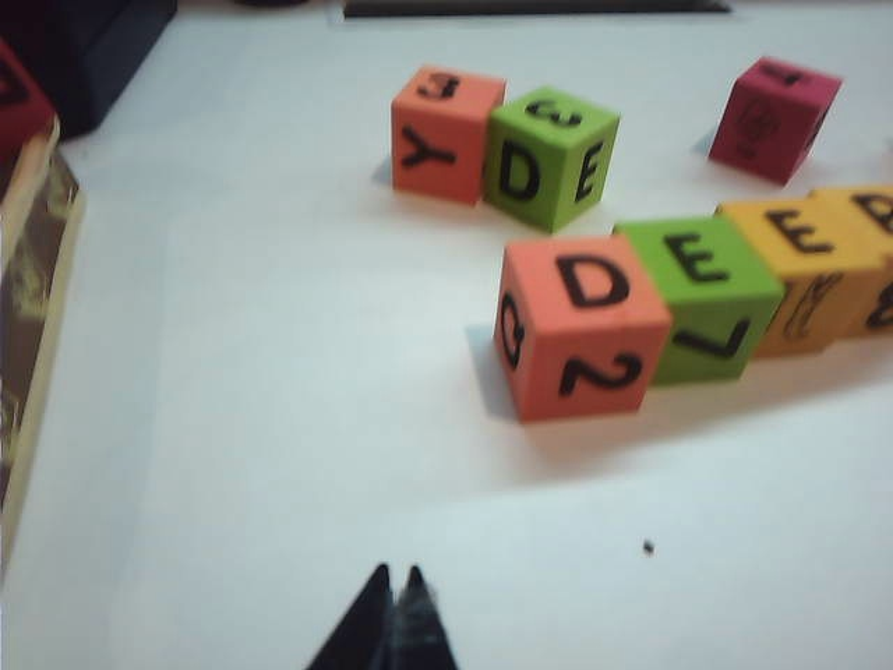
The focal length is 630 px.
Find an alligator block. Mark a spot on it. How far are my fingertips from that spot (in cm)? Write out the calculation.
Where the fingertips would meet: at (396, 590), depth ≈ 9.5 cm
Alligator block: at (811, 265), depth ≈ 25.1 cm
Ahead = object depth - fingertip depth = 25.1 - 9.5 = 15.6 cm
Right of the fingertips ≈ 14.8 cm
Down from the fingertips ≈ -6.6 cm
Distance = √(ahead² + right² + down²) = √(15.6² + 14.8² + (-6.6)²) = 22.5 cm
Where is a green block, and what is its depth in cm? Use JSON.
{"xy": [703, 296], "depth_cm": 23.5}
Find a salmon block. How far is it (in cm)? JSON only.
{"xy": [578, 328], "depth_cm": 21.9}
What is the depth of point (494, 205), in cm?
36.0
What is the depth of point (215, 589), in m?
0.20
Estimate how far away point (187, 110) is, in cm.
42.1
